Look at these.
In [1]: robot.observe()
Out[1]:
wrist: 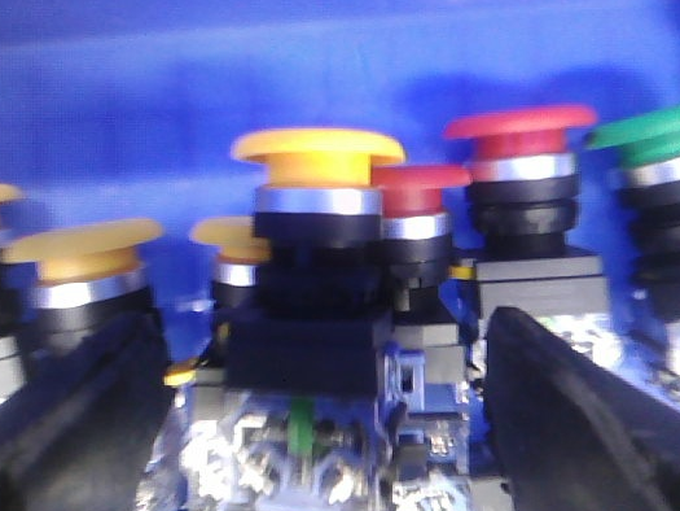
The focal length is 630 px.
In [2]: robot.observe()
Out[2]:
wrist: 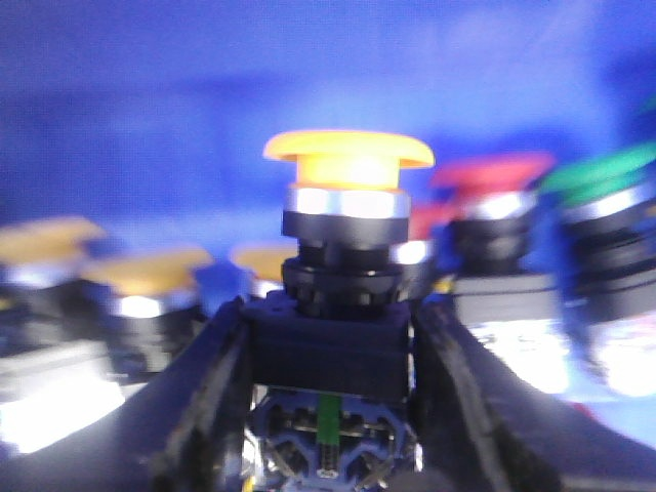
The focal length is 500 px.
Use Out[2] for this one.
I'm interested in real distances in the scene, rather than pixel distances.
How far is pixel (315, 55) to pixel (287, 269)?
The estimated distance from pixel (287, 269) to pixel (315, 55) is 4.5 inches.
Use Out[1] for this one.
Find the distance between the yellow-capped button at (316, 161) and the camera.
The scene depth at the yellow-capped button at (316, 161) is 5.1 inches.
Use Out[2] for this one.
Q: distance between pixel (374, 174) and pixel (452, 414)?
The distance of pixel (374, 174) from pixel (452, 414) is about 2.0 inches.
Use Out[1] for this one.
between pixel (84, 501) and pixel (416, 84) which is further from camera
Of pixel (84, 501) and pixel (416, 84), the one sitting further away is pixel (416, 84).
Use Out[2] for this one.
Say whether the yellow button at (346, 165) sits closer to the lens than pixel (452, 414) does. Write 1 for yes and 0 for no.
0
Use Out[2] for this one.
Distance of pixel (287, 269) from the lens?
From the lens, pixel (287, 269) is about 4.4 inches away.
